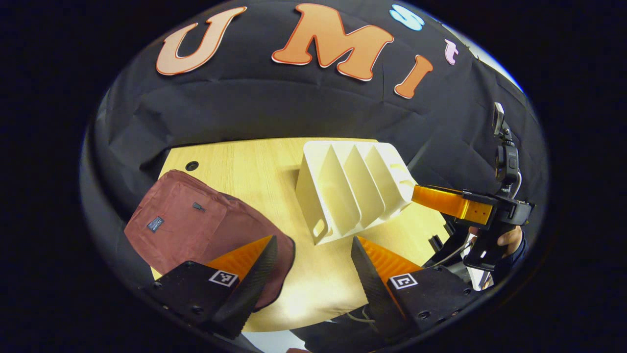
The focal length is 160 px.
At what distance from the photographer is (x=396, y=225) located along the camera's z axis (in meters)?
0.516

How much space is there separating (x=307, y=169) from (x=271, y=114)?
334 mm

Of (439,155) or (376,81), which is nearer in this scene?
(376,81)

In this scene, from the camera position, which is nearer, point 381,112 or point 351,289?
point 351,289

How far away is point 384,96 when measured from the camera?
21.96 inches

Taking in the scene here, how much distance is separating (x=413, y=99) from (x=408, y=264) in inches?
35.52

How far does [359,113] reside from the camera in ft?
2.145

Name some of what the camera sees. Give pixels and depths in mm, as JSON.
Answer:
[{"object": "schoolbag", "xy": [196, 230], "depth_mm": 285}, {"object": "wooden table", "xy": [255, 166], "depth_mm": 554}, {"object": "bookshelf", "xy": [350, 189], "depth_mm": 376}]

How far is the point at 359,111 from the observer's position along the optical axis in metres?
0.639

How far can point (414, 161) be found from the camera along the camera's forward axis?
49.51 inches

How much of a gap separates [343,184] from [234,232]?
0.305 meters

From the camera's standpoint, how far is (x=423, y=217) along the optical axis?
1.898 feet

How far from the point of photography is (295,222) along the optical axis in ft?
1.448

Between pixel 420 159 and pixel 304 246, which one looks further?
pixel 420 159

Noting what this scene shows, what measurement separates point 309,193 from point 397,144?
933 millimetres

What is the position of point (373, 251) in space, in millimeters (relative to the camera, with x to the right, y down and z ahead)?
(49, 64, 108)

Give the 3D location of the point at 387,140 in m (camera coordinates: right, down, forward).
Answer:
(0.506, -0.307, 0.948)

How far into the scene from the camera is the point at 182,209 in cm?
29.6
